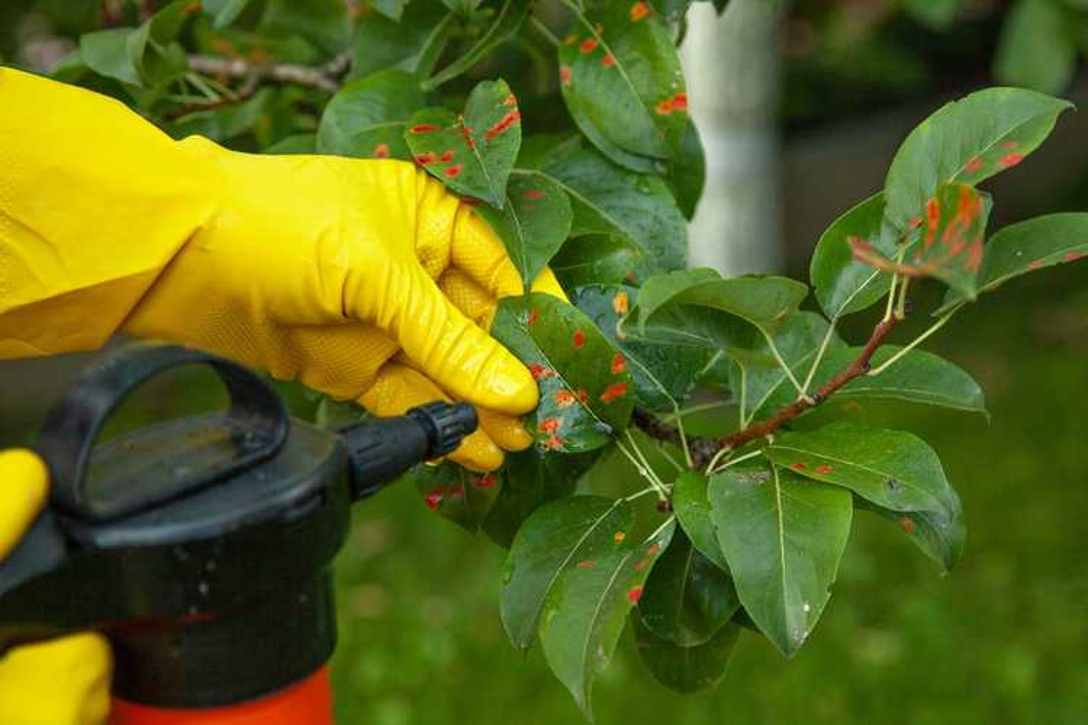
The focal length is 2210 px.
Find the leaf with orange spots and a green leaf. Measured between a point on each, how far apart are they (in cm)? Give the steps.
Leaf with orange spots: at (595, 611), depth ≈ 67.4 cm
Green leaf: at (892, 380), depth ≈ 72.5 cm
Offset in the image plane ≈ 12.1 cm
Depth offset = 72.5 - 67.4 = 5.1 cm
Distance = √(offset in the image plane² + depth offset²) = √(12.1² + 5.1²) = 13.1 cm
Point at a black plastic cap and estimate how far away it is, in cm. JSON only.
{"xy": [446, 425], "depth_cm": 66.4}
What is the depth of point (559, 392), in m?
0.725
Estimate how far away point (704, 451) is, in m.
0.729
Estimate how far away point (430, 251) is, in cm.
76.6
